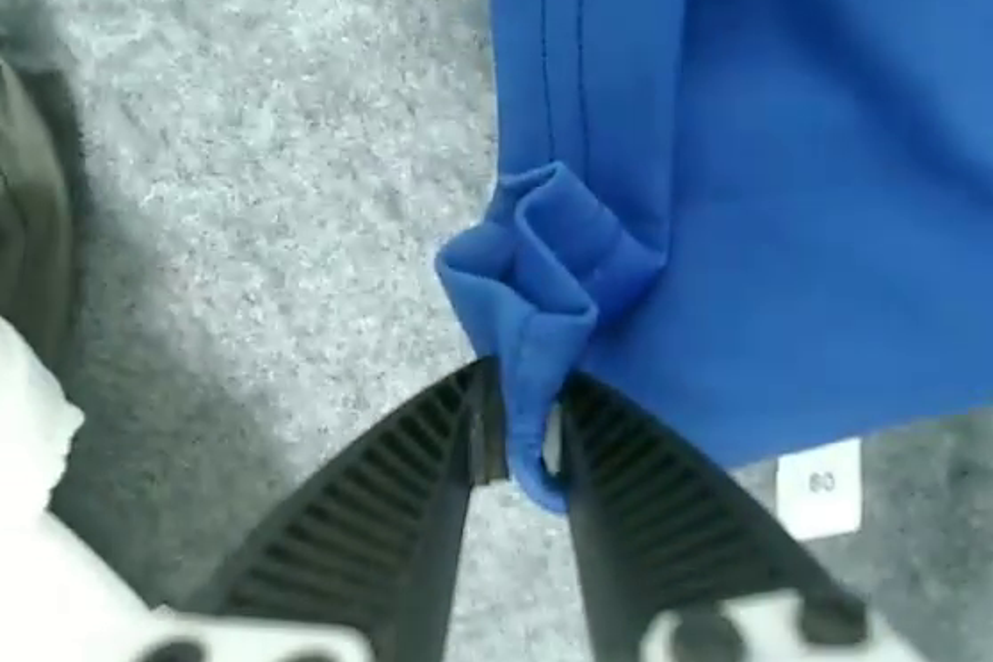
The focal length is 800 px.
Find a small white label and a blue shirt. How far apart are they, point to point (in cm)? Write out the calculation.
Small white label: at (819, 484), depth ≈ 20.1 cm
Blue shirt: at (837, 84), depth ≈ 15.8 cm
Difference in the image plane ≈ 9.2 cm
Depth difference = 20.1 - 15.8 = 4.3 cm
Distance = √(difference in the image plane² + depth difference²) = √(9.2² + 4.3²) = 10.2 cm
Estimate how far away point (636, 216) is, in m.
0.159
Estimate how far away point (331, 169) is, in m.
0.174
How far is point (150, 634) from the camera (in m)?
0.072
